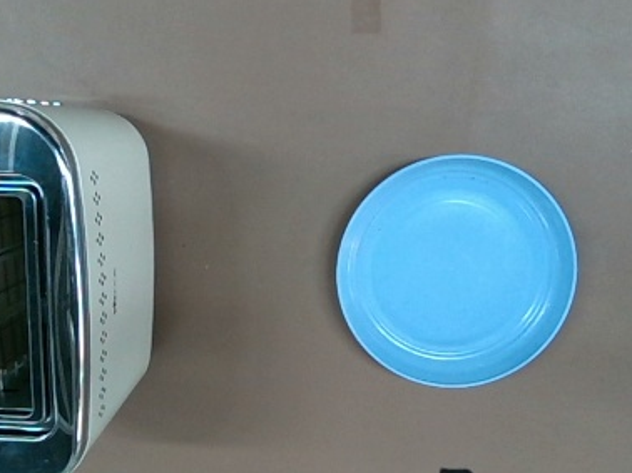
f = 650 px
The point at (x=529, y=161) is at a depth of 54.9 cm.
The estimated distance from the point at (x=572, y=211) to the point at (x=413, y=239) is 13.7 cm.
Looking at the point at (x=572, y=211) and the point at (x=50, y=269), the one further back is the point at (x=572, y=211).
